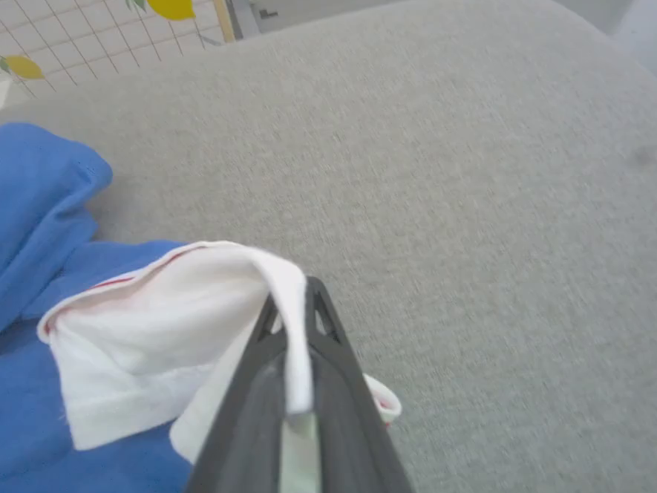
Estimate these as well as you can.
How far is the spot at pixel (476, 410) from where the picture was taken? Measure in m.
The spot at pixel (476, 410) sits about 0.161 m away.

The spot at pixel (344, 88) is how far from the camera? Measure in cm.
That's 26.4 cm.

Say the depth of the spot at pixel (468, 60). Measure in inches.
Maybe 11.1 in.

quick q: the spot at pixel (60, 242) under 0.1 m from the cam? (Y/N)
N

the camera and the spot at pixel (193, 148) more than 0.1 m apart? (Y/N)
Y

